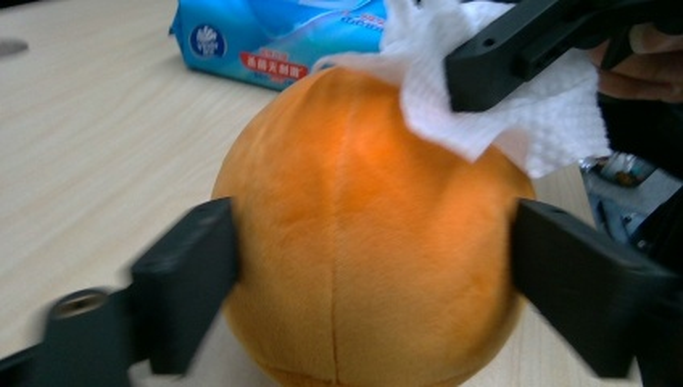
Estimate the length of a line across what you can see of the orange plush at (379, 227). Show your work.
Physical size ≈ 6.8 cm
Opposite edges: (237, 227), (509, 227)
Apparent size = 509 − 237 = 272 px
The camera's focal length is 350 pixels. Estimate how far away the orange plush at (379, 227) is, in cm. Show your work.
Depth = focal length × physical size / apparent size = 350 × 6.8 / 272 = 8.8 cm
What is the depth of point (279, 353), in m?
0.08
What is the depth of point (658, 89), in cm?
16.3
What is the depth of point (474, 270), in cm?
8.0
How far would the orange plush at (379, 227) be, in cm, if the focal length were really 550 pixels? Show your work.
Depth = focal length × physical size / apparent size = 550 × 6.8 / 272 = 13.8 cm
